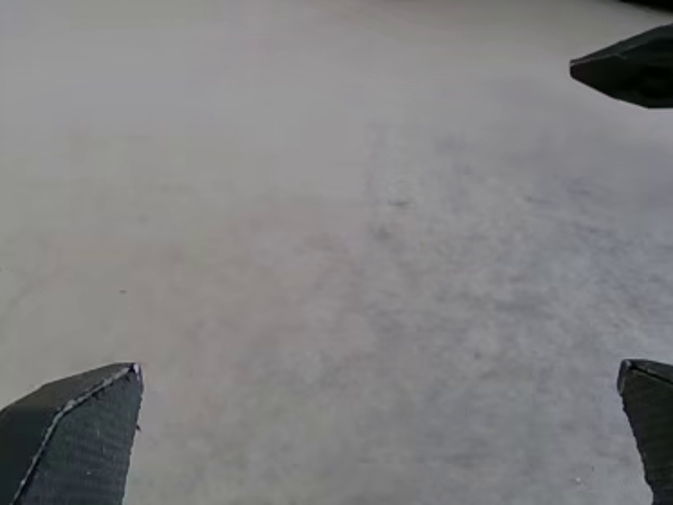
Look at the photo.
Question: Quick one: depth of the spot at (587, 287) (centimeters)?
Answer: about 22.6 cm

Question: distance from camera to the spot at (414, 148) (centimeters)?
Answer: about 28.2 cm

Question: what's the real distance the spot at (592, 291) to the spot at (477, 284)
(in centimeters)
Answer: about 3.7 cm

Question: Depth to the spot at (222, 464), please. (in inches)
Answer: about 6.0 in

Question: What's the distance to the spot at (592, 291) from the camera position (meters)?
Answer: about 0.224 m

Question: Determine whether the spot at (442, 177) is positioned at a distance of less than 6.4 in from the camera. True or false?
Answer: false

